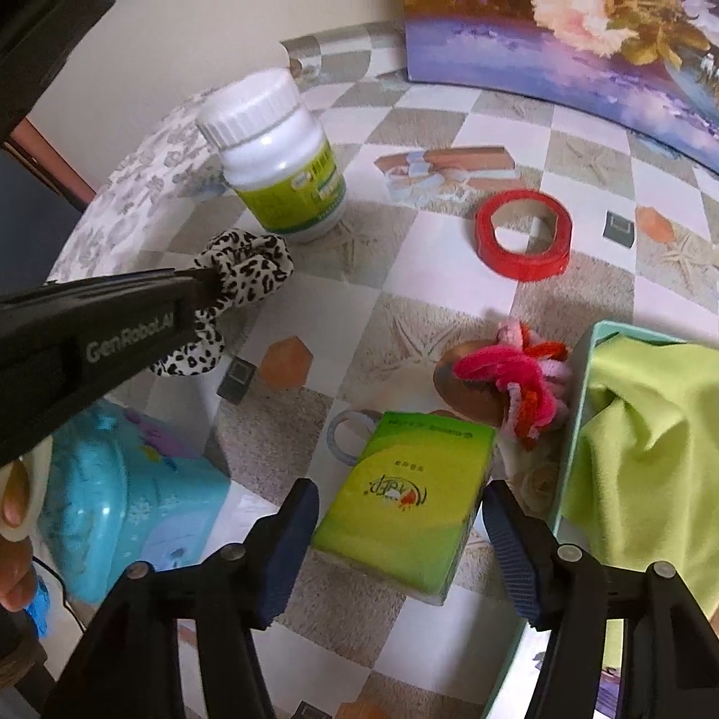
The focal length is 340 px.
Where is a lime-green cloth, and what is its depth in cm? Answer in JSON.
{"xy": [649, 490], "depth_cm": 10.1}
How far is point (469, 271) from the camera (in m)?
0.168
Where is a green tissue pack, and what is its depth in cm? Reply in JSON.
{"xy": [401, 516], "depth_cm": 10.2}
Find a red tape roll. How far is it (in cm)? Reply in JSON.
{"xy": [519, 266], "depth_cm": 15.3}
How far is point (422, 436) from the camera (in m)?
0.115
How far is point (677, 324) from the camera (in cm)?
14.1
